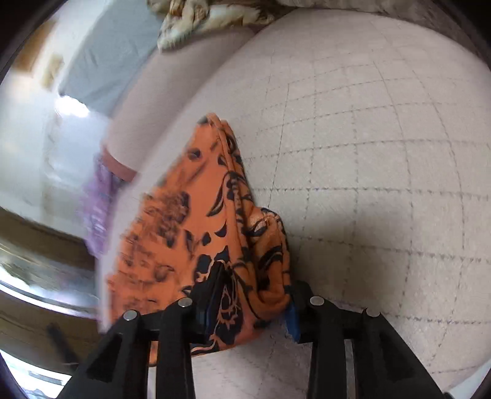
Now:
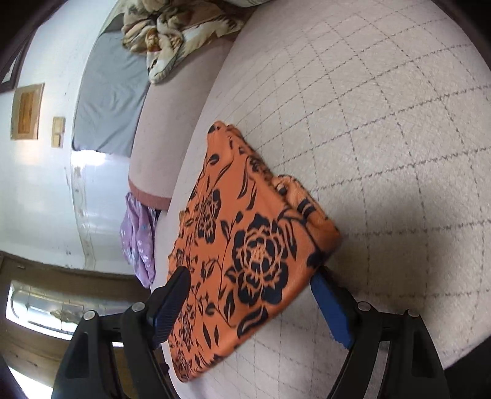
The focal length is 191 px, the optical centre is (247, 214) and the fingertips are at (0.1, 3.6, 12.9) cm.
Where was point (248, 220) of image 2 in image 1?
[217, 248]
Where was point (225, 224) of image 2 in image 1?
[189, 236]
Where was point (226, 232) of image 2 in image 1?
[189, 245]
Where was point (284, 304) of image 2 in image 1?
[236, 344]
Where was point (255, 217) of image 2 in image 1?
[225, 249]
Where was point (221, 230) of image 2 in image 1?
[184, 240]
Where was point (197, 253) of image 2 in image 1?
[152, 250]
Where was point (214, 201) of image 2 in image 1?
[181, 204]
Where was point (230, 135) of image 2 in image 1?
[219, 135]
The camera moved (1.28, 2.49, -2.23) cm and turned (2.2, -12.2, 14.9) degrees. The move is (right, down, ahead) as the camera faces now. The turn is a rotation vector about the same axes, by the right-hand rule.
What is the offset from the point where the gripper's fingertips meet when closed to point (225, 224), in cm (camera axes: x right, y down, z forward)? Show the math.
Same point in image 1: (189, 236)
Lens distortion: small
With the camera's turn undone = (189, 236) rotated by (-2.2, 12.2, -14.9) degrees = (239, 251)
Shift in y = 251 - 224 = 27 px
Pixels from centre = 251 - 214 = 37 px
Depth = (focal length · move down - pixels from centre · move ahead) / shift = (191 · 2.49 - 37 · (-2.23)) / 27 = (475.59 - (-82.51)) / 27 = 558.1 / 27 = 20.7 cm
Right of the camera = (x - centre x) · depth / focal length = (225 - 247) · 20.7 / 191 = -2.4 cm
Down from the camera = (y - centre y) · depth / focal length = (224 - 214) · 20.7 / 191 = 1.1 cm
From the fingertips = (right, down, depth) - fingertips = (-2.4, 1.1, 20.7) - (0.1, 3.6, 12.9) = (-2.5, -2.5, 7.8) cm
If I closed now, would that point be between the fingertips? no
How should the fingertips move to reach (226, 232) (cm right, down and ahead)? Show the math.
Same point in image 1: (189, 245)
Lens distortion: small
With the camera's turn undone = (189, 245) rotated by (-2.2, 12.2, -14.9) degrees = (241, 260)
Shift in y = 260 - 232 = 28 px
Pixels from centre = 260 - 214 = 46 px
Depth = (focal length · move down - pixels from centre · move ahead) / shift = (191 · 2.49 - 46 · (-2.23)) / 28 = (475.59 - (-102.58)) / 28 = 578.17 / 28 = 20.6 cm
Right of the camera = (x - centre x) · depth / focal length = (226 - 247) · 20.6 / 191 = -2.3 cm
Down from the camera = (y - centre y) · depth / focal length = (232 - 214) · 20.6 / 191 = 1.9 cm
From the fingertips = (right, down, depth) - fingertips = (-2.3, 1.9, 20.6) - (0.1, 3.6, 12.9) = (-2.4, -1.7, 7.7) cm
If I closed now, would that point be between the fingertips? no
